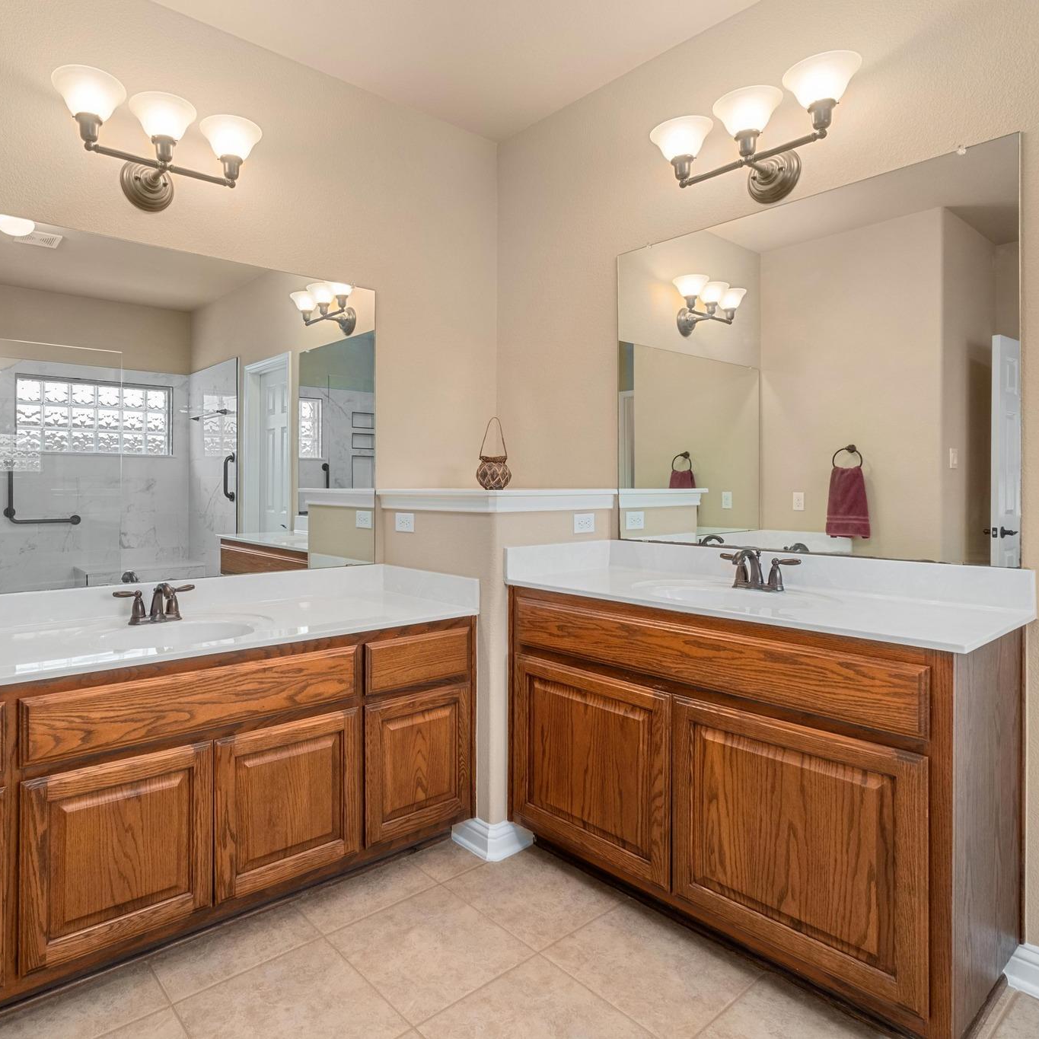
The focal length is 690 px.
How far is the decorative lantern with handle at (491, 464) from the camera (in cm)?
276.0
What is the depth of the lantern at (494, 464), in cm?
276.0
